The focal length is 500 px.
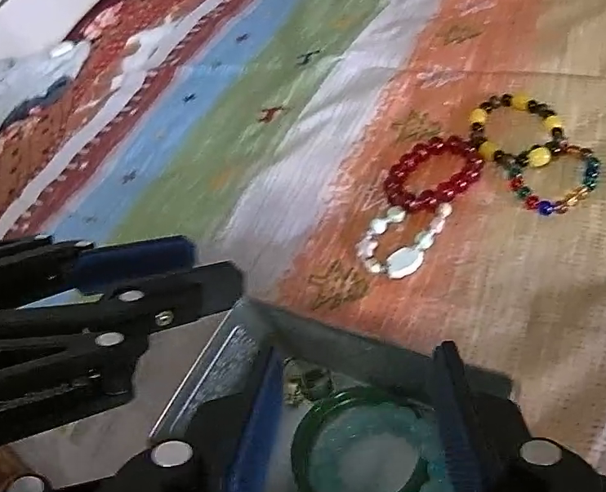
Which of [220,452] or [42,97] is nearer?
[220,452]

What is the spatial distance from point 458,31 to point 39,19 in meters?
0.864

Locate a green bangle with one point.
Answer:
(358, 441)

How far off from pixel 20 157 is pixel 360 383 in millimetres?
582

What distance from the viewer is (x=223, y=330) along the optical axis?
0.786ft

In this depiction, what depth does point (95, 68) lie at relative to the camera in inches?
28.20

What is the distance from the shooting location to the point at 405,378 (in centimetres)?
22.2

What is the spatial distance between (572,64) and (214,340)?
347mm

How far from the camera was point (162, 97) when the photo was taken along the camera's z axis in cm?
56.3

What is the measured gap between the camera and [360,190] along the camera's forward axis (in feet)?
1.175

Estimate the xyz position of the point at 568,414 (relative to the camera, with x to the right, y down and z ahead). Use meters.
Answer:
(0.127, 0.083, 0.210)

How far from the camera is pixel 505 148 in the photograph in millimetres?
333

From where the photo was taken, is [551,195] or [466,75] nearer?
[551,195]

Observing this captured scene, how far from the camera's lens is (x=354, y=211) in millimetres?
349

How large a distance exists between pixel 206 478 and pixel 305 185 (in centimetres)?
31.2

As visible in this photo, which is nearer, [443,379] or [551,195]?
[443,379]

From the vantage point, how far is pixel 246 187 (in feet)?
1.301

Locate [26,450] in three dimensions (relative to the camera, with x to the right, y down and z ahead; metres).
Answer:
(-0.216, 0.155, 0.320)
